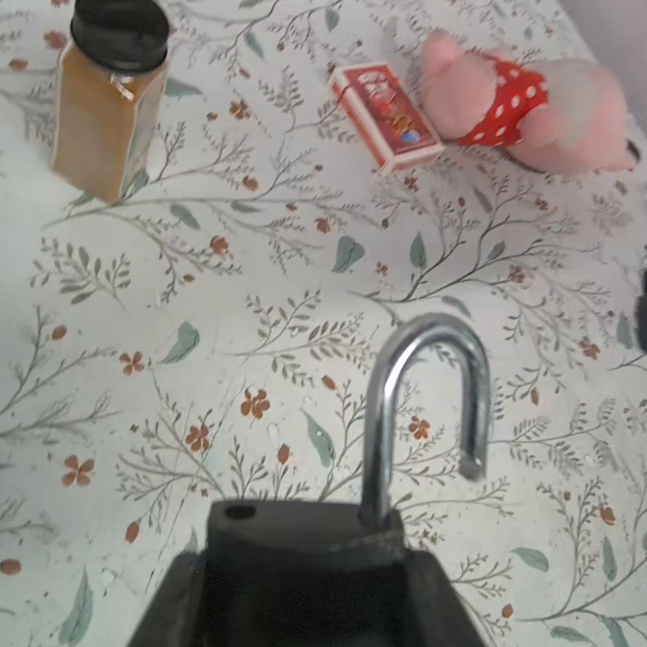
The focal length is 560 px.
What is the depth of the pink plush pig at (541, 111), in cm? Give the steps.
Actual size ≈ 17.3 cm
Edge pixels: (421, 87), (625, 128)
Apparent size = √((625 - 421)² + (128 - 87)²) = 208 px
Distance = focal length · actual size / apparent size = 560 · 17.3 / 208 = 46.6 cm
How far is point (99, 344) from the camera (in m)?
0.29
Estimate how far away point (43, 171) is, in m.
0.32
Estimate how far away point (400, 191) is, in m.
0.43
